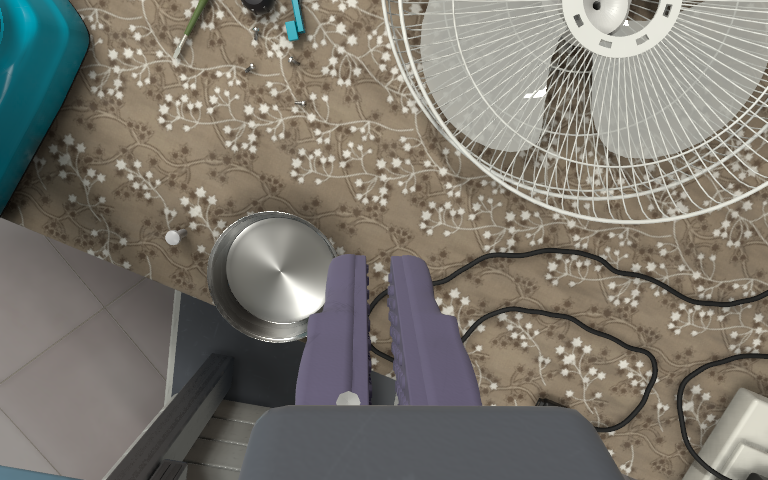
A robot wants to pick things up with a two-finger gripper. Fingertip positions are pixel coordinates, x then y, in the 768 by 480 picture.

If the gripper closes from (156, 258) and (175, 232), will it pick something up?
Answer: No

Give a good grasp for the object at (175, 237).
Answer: [[173, 219], [189, 248]]

